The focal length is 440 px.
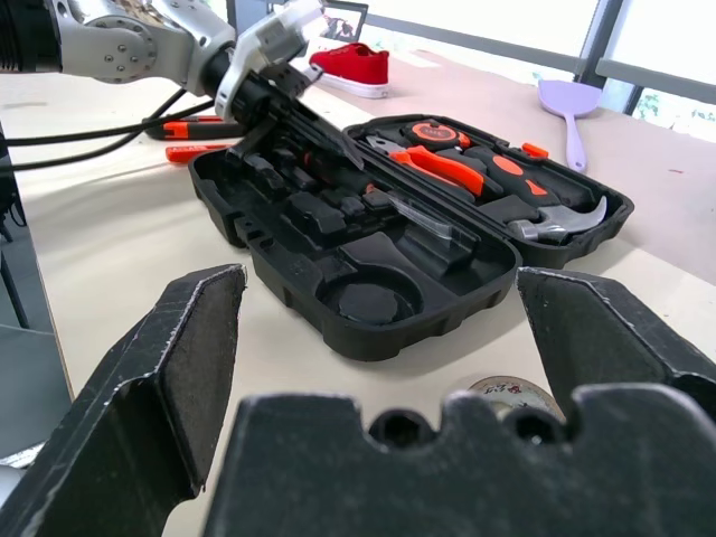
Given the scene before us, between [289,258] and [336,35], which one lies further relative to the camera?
[336,35]

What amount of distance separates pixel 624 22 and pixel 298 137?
0.722m

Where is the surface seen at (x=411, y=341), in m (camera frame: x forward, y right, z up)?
(0.233, 0.031, -0.040)

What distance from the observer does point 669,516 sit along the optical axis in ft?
0.129

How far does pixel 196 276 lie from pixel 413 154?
12.95 inches

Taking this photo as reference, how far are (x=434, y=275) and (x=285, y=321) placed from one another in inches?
3.79

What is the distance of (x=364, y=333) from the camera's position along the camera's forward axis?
0.216m

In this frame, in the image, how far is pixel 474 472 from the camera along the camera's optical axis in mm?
43

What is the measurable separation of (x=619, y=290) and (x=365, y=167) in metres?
0.298

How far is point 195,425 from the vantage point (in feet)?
0.219

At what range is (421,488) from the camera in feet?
0.138

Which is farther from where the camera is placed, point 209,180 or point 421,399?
point 209,180

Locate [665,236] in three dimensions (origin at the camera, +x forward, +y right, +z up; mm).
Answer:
(374, 267, 25)

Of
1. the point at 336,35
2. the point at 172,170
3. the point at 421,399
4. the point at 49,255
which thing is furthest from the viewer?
the point at 336,35

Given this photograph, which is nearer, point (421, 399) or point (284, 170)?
point (421, 399)

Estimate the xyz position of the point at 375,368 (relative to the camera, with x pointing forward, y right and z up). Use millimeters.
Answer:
(234, 12, -55)

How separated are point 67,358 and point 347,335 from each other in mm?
145

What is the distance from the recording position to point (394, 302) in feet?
0.810

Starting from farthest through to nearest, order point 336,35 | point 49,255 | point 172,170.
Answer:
point 336,35, point 172,170, point 49,255

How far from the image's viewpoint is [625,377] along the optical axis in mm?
65

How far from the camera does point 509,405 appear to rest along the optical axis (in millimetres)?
203

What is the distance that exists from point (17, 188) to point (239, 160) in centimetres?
18.2

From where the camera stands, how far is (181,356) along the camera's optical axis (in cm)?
6.4
